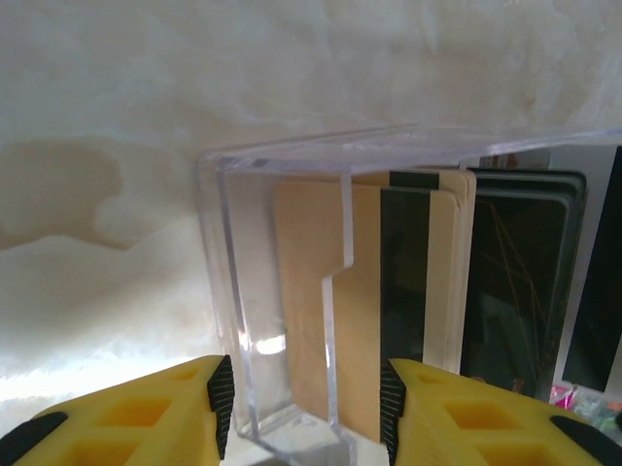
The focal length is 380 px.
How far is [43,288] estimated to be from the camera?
3.75 inches

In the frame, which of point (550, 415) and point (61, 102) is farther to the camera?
point (61, 102)

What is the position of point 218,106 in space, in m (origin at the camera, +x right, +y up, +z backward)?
(-0.025, 0.037, -0.109)

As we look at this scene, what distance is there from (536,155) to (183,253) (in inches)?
4.52

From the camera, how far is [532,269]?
0.336 ft

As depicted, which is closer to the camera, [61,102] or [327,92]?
[61,102]

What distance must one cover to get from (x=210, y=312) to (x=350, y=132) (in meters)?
0.079

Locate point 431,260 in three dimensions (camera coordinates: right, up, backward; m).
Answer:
(0.032, -0.006, -0.096)

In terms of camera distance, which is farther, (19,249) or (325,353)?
(325,353)

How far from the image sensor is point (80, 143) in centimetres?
9.2

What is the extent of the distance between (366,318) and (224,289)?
1.83 inches

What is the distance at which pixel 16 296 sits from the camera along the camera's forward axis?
92 mm

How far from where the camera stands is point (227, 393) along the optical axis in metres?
0.091

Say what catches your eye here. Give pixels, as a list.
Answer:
- small clear plastic tray [234, 292]

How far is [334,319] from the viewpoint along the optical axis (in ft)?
0.392

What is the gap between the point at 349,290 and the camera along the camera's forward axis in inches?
4.46

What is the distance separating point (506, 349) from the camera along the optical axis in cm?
11.3

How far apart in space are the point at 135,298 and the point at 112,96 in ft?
0.179
